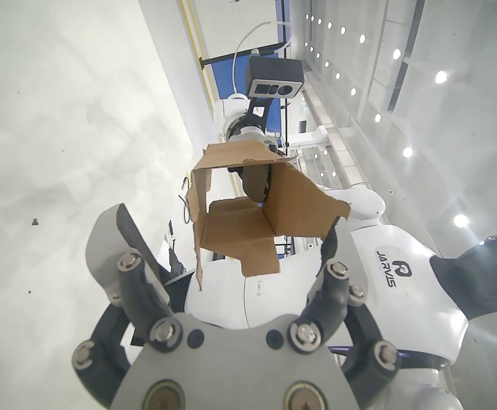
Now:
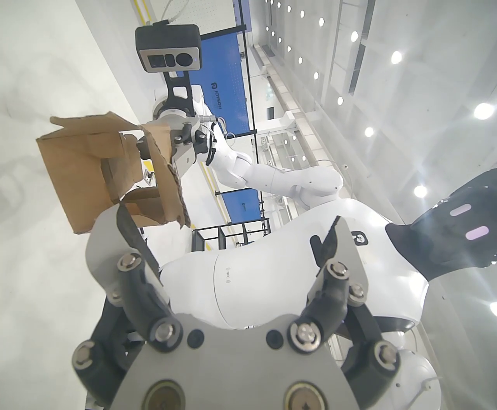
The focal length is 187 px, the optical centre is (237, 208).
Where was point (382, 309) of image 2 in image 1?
[418, 344]
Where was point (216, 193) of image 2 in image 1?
hidden
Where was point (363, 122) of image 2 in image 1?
[401, 141]
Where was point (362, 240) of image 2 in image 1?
[405, 270]
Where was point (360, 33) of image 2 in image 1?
[403, 51]
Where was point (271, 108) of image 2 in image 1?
[304, 122]
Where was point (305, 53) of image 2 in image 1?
[344, 69]
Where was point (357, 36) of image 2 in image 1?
[399, 54]
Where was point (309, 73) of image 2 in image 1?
[346, 88]
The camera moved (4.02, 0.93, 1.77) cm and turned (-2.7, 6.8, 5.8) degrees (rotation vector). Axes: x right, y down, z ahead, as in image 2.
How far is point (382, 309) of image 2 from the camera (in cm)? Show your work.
In image 1: (418, 344)
Lens distortion: too large to triangulate
Estimated depth ≈ 30.5 cm
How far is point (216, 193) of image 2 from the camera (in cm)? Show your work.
In image 1: hidden, so can't triangulate
Estimated depth ≈ 425.8 cm
